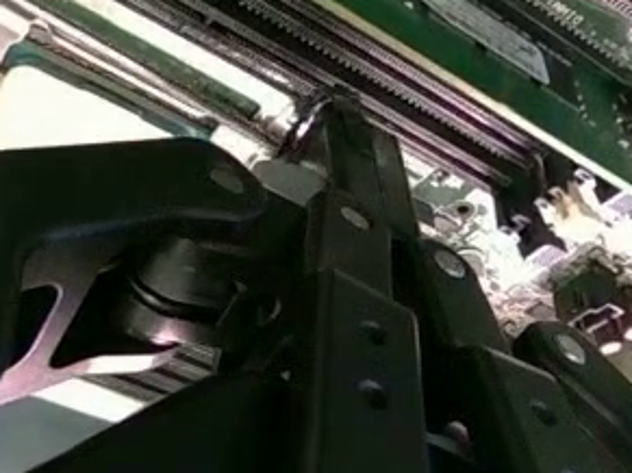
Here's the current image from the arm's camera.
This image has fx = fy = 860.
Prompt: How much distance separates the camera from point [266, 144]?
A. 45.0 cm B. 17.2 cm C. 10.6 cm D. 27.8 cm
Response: B

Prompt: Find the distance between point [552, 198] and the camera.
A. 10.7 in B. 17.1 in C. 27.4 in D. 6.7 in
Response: D

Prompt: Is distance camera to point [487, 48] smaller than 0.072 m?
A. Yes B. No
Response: B

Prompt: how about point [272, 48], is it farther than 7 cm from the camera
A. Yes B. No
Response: A

